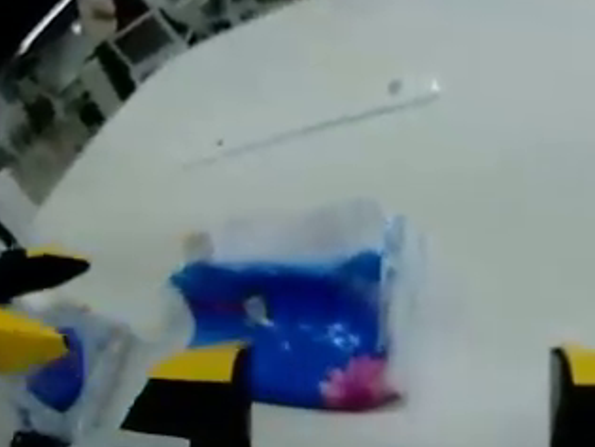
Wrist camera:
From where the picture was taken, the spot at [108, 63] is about 116.6 inches away.
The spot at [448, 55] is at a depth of 13.7 inches.
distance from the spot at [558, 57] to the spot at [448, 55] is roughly 4.4 inches
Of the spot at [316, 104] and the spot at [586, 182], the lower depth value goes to the spot at [586, 182].
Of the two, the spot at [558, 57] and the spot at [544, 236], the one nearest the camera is the spot at [544, 236].
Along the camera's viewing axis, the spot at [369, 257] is 7.0 inches out.
